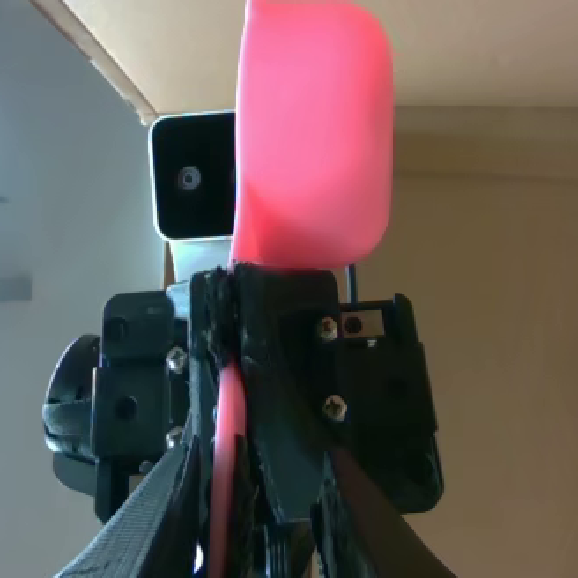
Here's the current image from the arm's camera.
Is the pink scoop small enough across to fit a 80 millimetres opening?
A. Yes B. No
-> A
Estimate depth: the pink scoop.
A. 118 millimetres B. 74 millimetres C. 46 millimetres D. 29 millimetres
-> A
What would the pink scoop measure tip to tip?
A. 15 millimetres B. 58 millimetres C. 29 millimetres D. 113 millimetres
-> B
